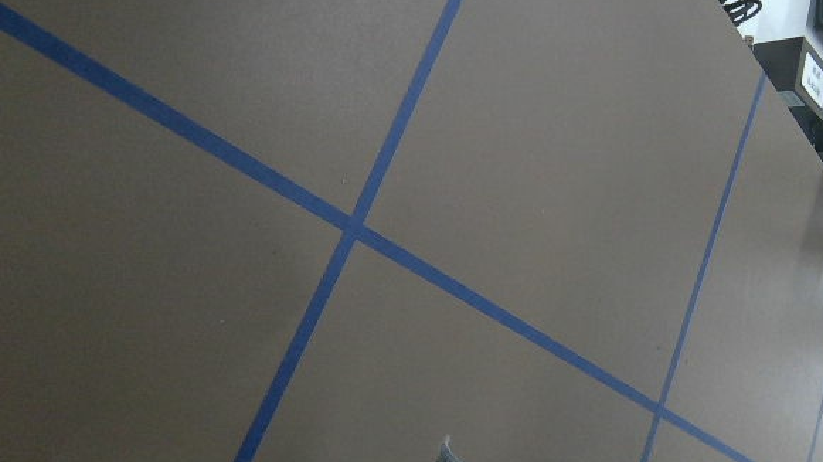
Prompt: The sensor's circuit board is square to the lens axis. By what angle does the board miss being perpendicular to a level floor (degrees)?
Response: 53

